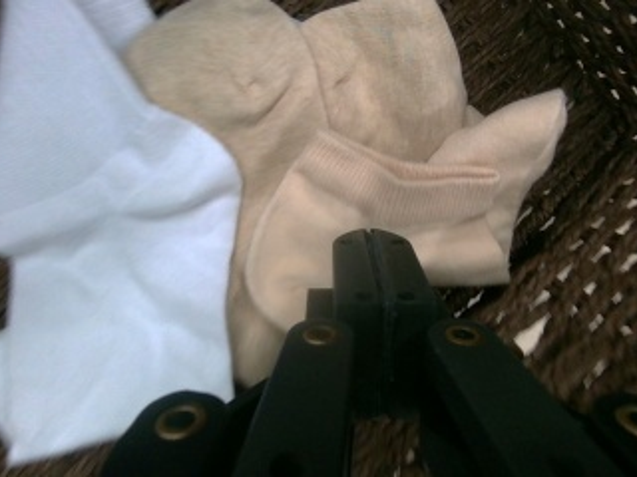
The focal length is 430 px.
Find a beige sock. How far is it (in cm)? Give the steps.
Location: (381, 40)
Edges: (325, 100), (458, 60)
Apparent size = sqrt((458 - 325)**2 + (100 - 60)**2) = 139 px
True size ~ 5.2 cm
Depth = focal length * true size / apparent size = 430 * 5.2 / 139 = 16.1 cm
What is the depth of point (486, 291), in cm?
18.1
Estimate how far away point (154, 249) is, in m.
0.160
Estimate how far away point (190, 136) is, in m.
0.152
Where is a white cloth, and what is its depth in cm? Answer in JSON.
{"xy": [108, 183], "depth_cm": 15.2}
